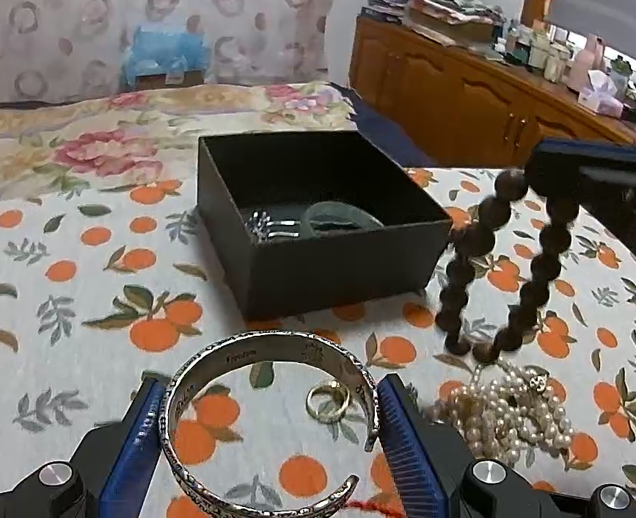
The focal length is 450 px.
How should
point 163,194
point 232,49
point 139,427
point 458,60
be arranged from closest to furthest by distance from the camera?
point 139,427 < point 163,194 < point 458,60 < point 232,49

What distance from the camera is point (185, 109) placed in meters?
1.24

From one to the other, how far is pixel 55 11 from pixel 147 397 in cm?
206.7

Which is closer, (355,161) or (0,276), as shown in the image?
(0,276)

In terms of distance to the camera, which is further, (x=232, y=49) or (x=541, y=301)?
(x=232, y=49)

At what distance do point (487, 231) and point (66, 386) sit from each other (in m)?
0.21

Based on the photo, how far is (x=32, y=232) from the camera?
27.4 centimetres

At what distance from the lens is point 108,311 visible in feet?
0.77

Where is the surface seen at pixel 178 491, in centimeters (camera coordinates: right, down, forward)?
(-5.7, 9.8, 16.5)

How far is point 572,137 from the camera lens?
124.3 centimetres

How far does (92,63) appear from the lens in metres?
1.72

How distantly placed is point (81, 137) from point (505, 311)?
3.663 feet

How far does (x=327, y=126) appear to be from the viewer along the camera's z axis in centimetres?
130.7

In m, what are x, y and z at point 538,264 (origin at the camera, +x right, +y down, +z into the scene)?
(0.089, 0.002, 0.167)

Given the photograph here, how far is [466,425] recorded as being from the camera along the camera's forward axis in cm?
20.6

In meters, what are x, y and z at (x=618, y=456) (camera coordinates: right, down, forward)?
(0.186, 0.116, 0.210)

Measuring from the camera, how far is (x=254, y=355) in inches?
5.23

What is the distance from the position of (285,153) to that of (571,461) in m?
0.28

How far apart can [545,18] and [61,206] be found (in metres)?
2.14

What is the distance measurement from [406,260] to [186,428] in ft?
0.51

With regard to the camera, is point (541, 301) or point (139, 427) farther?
point (541, 301)

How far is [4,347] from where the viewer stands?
0.20m

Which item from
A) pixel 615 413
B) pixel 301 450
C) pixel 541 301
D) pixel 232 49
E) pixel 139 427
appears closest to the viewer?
pixel 139 427
